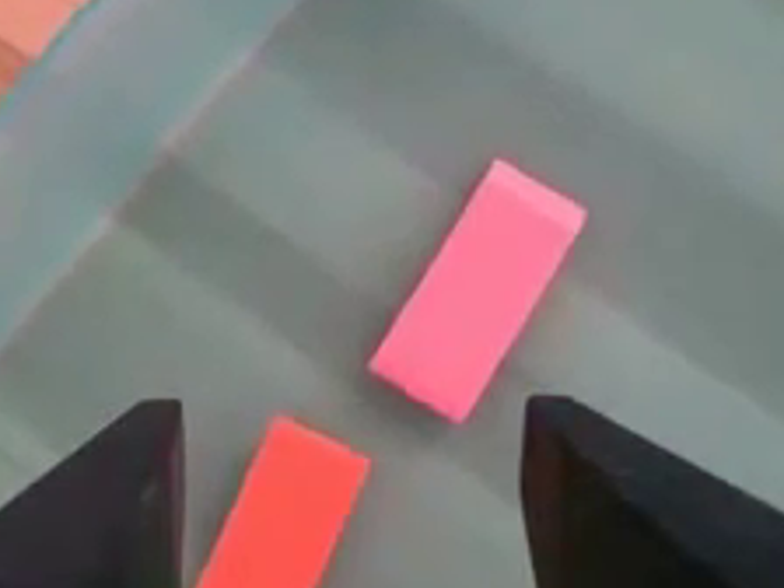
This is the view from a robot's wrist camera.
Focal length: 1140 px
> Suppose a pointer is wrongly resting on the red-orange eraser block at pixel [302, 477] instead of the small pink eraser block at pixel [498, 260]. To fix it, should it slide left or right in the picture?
Right
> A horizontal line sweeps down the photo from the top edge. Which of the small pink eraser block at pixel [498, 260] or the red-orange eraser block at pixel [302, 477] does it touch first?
The small pink eraser block
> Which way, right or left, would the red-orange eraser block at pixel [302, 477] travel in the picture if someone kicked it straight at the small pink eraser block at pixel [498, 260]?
Right
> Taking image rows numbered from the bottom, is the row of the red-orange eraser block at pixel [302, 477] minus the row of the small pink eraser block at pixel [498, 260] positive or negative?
Negative
